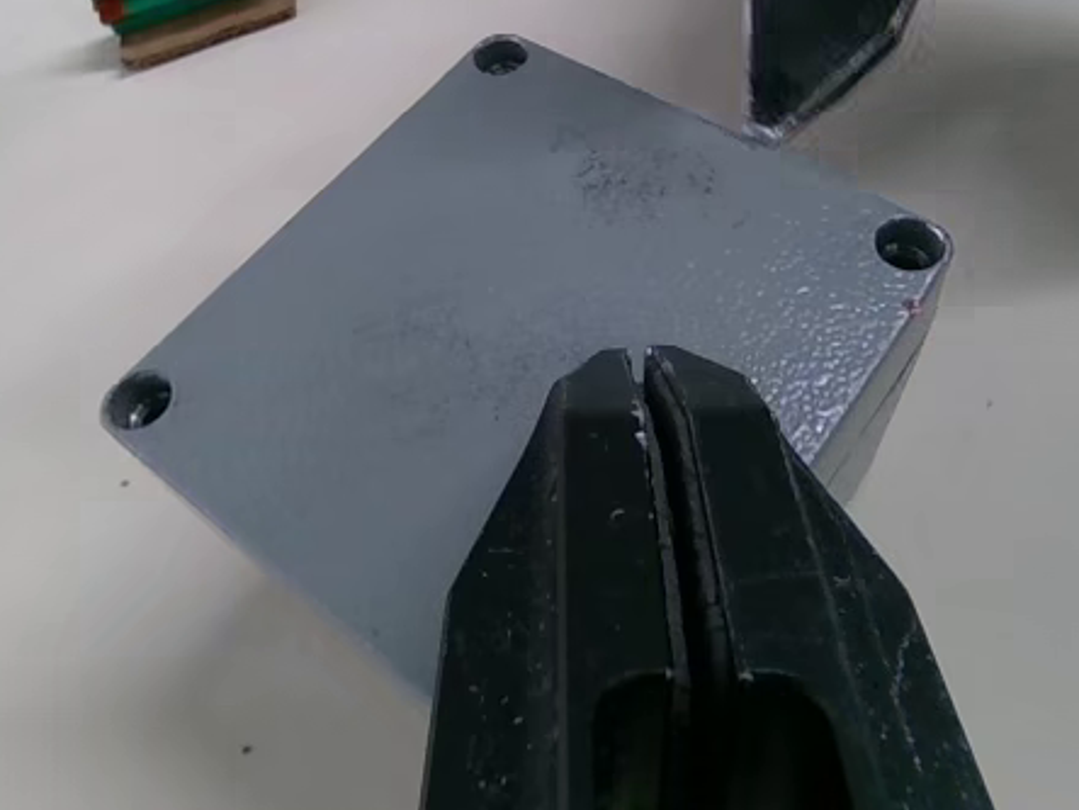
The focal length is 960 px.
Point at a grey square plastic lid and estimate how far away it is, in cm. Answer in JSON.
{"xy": [343, 405], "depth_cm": 11.2}
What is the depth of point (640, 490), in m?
0.071
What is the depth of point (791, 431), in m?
0.104
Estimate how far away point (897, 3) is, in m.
0.149
